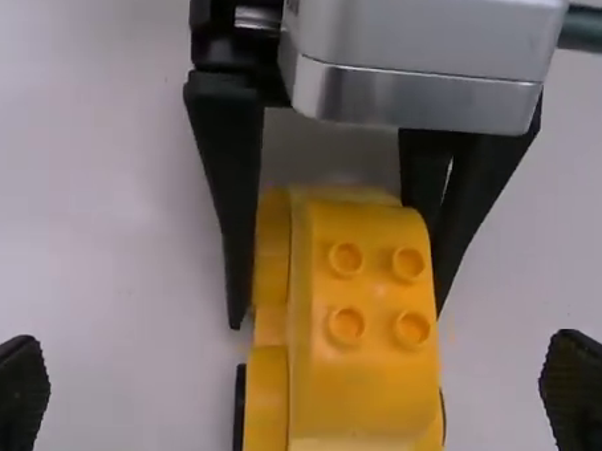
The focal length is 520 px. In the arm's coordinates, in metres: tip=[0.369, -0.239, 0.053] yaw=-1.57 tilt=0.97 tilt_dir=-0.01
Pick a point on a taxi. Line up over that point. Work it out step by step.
Taxi: pixel (362, 315)
Spot straight below the gripper: (292, 388)
Offset right in the picture: about 0.017 m
Offset up in the picture: about 0.016 m
Picture right, in the arm's axes = (cos(yaw), sin(yaw)) = (cos(-1.57), sin(-1.57)) = (0.001, -1.000)
Picture up, in the arm's axes = (-sin(yaw), cos(yaw)) = (1.000, 0.001)
Move = offset right * picture right + offset up * picture up = 0.017 * (0.001, -1.000) + 0.016 * (1.000, 0.001) = (0.016, -0.017) m
Target = tip + move = (0.369, -0.239) + (0.016, -0.017) = (0.385, -0.256) m
Distance to move = sqrt(0.016^2 + (-0.017)^2) = 0.023 m
Lined up already (within 0.02 m)? 0.023 >= 0.02, so no
